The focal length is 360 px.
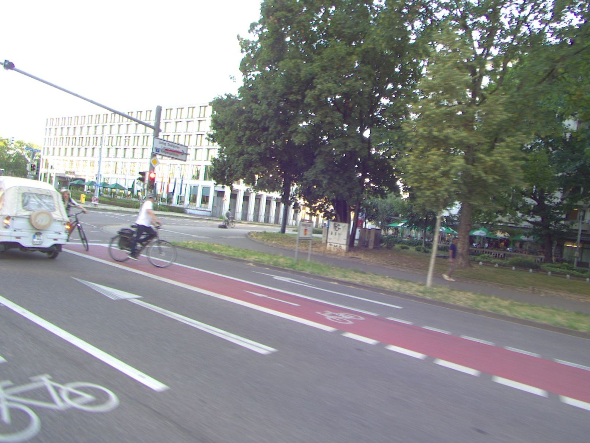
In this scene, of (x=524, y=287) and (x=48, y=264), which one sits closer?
(x=48, y=264)

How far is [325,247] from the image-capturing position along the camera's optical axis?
66.9 feet

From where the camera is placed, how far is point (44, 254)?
955cm

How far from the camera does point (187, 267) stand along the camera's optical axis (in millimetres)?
10807

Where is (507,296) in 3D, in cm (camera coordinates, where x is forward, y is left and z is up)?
(1211, -728, -246)

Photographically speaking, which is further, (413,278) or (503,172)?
(413,278)

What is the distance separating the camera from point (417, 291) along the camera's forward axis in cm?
1069

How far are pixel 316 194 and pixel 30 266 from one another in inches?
535

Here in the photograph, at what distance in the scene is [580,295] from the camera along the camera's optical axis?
43.2 feet

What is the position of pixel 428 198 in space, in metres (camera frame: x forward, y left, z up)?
(9.85, -3.66, 0.61)

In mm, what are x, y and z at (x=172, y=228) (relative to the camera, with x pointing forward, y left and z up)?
(26192, 8688, -502)

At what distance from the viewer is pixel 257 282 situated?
31.3 ft

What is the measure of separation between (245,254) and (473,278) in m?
9.50

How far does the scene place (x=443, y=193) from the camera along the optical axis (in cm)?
958

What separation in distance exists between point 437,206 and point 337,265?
6.24 m

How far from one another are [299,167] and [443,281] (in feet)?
32.3

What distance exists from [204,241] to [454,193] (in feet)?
43.8

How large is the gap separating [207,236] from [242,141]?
7135 millimetres

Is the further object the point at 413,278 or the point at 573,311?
the point at 413,278

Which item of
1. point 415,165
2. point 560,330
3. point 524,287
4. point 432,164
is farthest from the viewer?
point 524,287

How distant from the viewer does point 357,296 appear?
9.45 metres

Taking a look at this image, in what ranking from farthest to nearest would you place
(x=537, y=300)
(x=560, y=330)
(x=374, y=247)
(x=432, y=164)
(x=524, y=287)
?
(x=374, y=247) → (x=524, y=287) → (x=537, y=300) → (x=432, y=164) → (x=560, y=330)

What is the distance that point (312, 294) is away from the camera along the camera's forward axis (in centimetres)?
882
